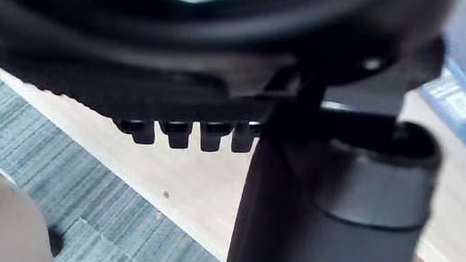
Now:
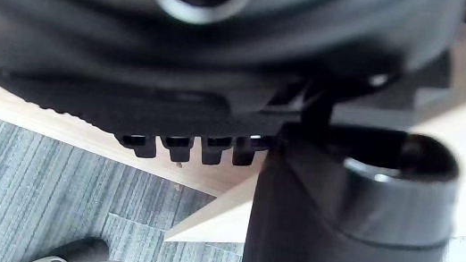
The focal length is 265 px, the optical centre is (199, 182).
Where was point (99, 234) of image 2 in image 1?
[61, 234]
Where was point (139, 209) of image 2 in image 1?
[111, 224]
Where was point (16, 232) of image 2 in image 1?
out of view
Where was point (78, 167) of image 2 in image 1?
[68, 161]
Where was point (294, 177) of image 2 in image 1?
on the gripper
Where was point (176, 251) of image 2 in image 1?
out of view
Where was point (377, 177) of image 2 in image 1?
moved
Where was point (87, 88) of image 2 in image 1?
on the gripper
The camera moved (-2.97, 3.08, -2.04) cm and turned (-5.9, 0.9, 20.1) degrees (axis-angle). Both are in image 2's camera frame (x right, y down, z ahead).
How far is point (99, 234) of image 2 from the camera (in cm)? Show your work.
In image 1: (61, 234)
Lens distortion: small
Without the rotation = (61, 234) rotated by (5.9, -0.9, -20.1) degrees = (80, 251)
Disparity in x = 80 - 99 = -19 px
Pixels from centre = 80 - 199 = -119 px
Depth = (focal length * move right - pixels from centre * move ahead) / disparity = (265 * (-2.97) - (-119) * (-2.04)) / (-19) = (-787.05 - 242.76) / (-19) = -1029.81 / (-19) = 54.2 cm
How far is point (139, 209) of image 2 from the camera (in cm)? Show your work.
In image 1: (111, 224)
Lens distortion: small
Without the rotation = (111, 224) rotated by (5.9, -0.9, -20.1) degrees = (123, 225)
Disparity in x = 123 - 139 = -16 px
Pixels from centre = 123 - 199 = -76 px
Depth = (focal length * move right - pixels from centre * move ahead) / disparity = (265 * (-2.97) - (-76) * (-2.04)) / (-16) = (-787.05 - 155.04) / (-16) = -942.09 / (-16) = 58.9 cm
